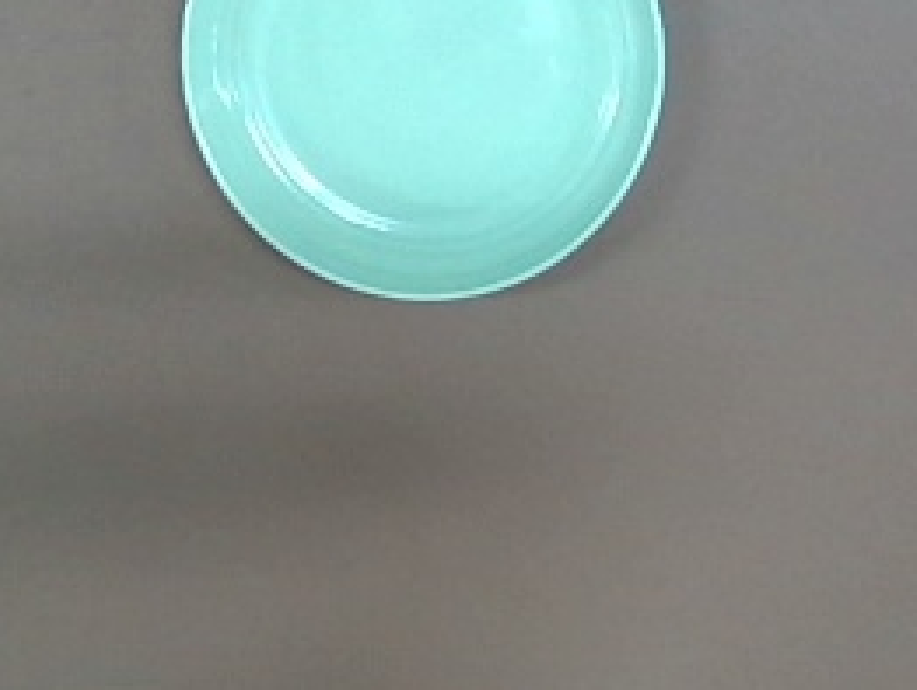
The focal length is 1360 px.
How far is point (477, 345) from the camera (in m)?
0.605
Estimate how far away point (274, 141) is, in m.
0.584
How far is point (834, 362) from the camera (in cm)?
60.4
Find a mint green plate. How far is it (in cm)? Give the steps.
Location: (425, 22)
Edge pixels: (183, 57), (663, 57)
Span in pixels = 663 - 183 = 480 px
Physical span ~ 19.9 cm
Depth = focal length * physical span / span in pixels = 1360 * 19.9 / 480 = 56.4 cm
